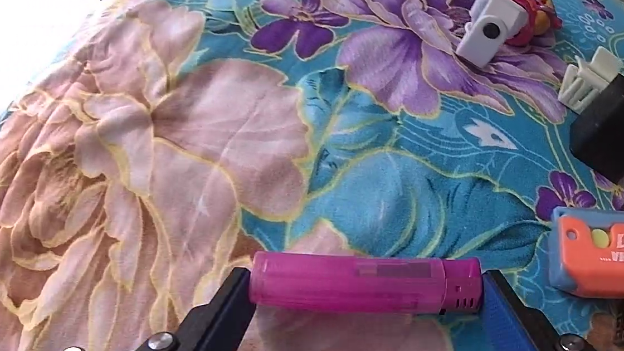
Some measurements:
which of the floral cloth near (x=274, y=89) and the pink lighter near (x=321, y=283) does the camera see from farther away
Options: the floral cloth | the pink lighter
the floral cloth

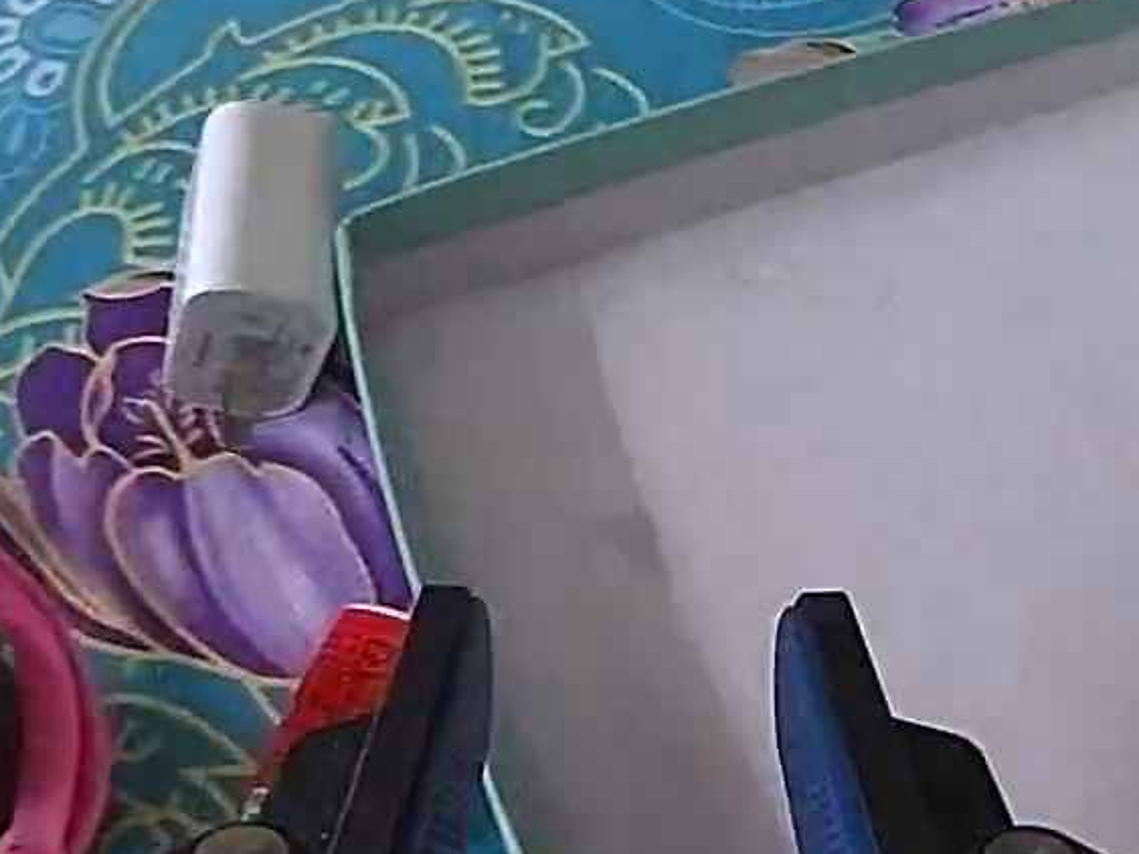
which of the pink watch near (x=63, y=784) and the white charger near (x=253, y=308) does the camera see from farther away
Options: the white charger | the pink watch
the white charger

